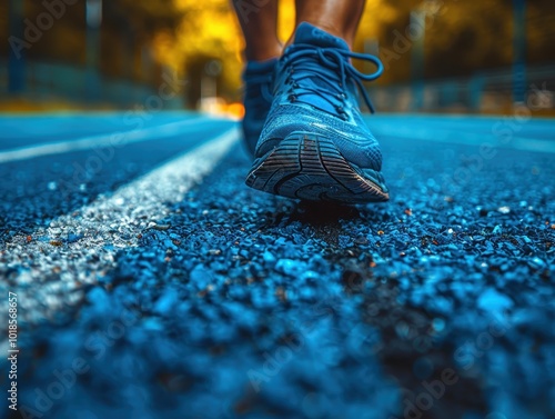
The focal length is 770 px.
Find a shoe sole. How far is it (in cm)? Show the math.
Location: (314, 172)
Opposite edges: (254, 161), (386, 190)
Size in the image = sqrt((386 - 254)**2 + (190 - 161)**2) = 135 px
Actual size ~ 10.5 cm
Distance = focal length * actual size / size in the image = 770 * 10.5 / 135 = 59.9 cm
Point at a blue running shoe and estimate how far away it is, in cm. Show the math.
Location: (319, 127)
Opposite edges: (314, 27), (321, 198)
Size in the image = sqrt((321 - 314)**2 + (198 - 27)**2) = 171 px
Actual size ~ 13.8 cm
Distance = focal length * actual size / size in the image = 770 * 13.8 / 171 = 62.1 cm
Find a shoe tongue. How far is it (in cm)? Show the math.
Location: (318, 37)
Opposite edges: (296, 31), (347, 46)
Size in the image = sqrt((347 - 296)**2 + (46 - 31)**2) = 53 px
Actual size ~ 5.0 cm
Distance = focal length * actual size / size in the image = 770 * 5.0 / 53 = 72.6 cm
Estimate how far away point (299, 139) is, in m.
0.592
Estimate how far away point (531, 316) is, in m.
0.450
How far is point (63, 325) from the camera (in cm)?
44.4
